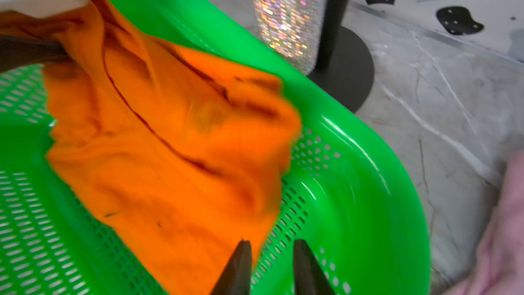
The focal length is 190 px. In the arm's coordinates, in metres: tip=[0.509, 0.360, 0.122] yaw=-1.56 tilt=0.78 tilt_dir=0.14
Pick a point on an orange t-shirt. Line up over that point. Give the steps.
Orange t-shirt: at (176, 130)
Spot straight below the gripper: (285, 229)
Error right in the image ≈ -0.072 m
Error up in the image ≈ 0.065 m
Image right, in the arm's axes = (cos(yaw), sin(yaw)) = (cos(-1.56), sin(-1.56)) = (0.011, -1.000)
Image up, in the arm's axes = (-sin(yaw), cos(yaw)) = (1.000, 0.011)
Move = error right × image right + error up × image up = -0.072 × (0.011, -1.000) + 0.065 × (1.000, 0.011) = (0.064, 0.073) m
Goal = tip + move = (0.509, 0.360) + (0.064, 0.073) = (0.573, 0.433) m
Length of the move = √(0.064² + 0.073²) = 0.097 m
Lined up already (within 0.02 m)? 0.097 ≥ 0.02, so no
